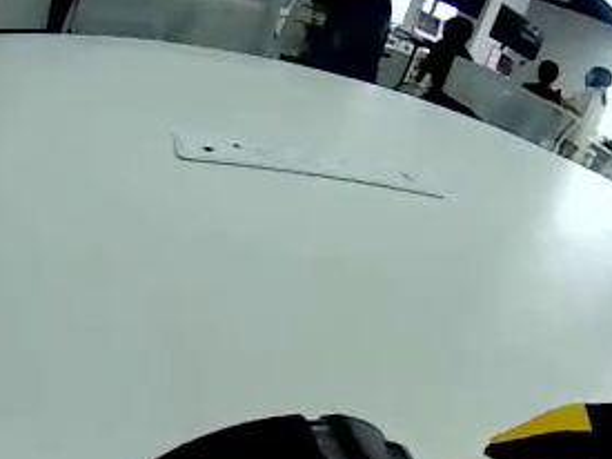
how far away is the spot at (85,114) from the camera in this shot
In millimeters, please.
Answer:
439 mm.
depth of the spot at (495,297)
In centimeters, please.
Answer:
The camera is 35.8 cm from the spot at (495,297).
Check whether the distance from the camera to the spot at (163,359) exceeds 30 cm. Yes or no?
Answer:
No
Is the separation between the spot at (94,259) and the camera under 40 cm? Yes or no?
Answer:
Yes
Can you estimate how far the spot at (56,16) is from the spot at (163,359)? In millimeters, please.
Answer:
Estimated: 4935 mm.
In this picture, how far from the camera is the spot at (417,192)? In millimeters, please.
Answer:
The depth is 506 mm.
